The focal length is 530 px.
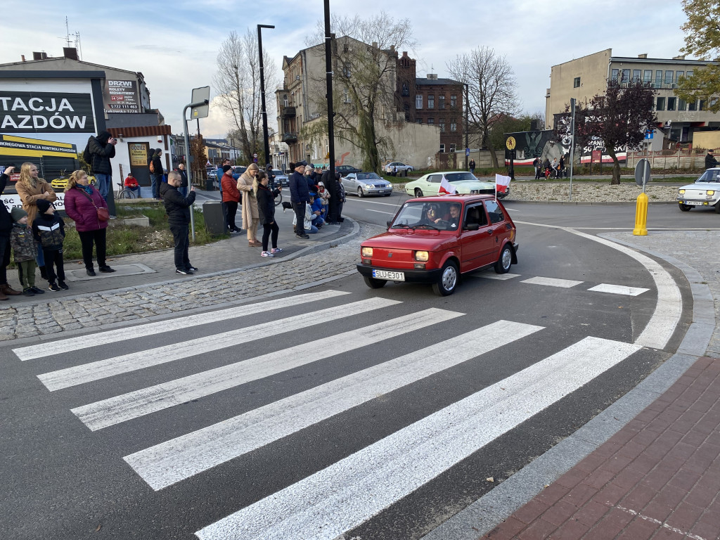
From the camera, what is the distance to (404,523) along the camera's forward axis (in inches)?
119

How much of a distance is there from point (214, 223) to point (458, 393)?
11.0 metres

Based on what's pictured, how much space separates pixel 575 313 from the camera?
7.29m

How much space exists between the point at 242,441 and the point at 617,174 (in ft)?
104

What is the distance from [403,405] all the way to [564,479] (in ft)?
4.87

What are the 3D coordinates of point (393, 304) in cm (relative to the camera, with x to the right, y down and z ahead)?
(51, 52, 806)

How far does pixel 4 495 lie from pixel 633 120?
34.2 meters

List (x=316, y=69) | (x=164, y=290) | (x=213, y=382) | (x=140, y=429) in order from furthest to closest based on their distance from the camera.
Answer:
1. (x=316, y=69)
2. (x=164, y=290)
3. (x=213, y=382)
4. (x=140, y=429)

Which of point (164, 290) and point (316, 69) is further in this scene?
point (316, 69)

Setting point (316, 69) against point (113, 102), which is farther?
point (316, 69)

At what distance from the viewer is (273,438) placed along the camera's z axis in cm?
401

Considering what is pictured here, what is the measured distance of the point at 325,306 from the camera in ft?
26.4

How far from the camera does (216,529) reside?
299cm

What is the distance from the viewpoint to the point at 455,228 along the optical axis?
880cm

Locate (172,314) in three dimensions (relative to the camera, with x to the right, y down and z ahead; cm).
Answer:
(-273, 65, 770)

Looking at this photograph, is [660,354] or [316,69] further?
[316,69]

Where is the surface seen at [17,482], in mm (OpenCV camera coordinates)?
(-2259, 1404, 3492)

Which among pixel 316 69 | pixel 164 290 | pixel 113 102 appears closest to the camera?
pixel 164 290

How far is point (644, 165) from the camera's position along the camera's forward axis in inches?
558

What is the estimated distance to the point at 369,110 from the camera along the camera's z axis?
42.9 metres

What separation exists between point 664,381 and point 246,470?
3.87 metres

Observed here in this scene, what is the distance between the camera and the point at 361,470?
356 cm

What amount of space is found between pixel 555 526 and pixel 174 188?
28.7 feet
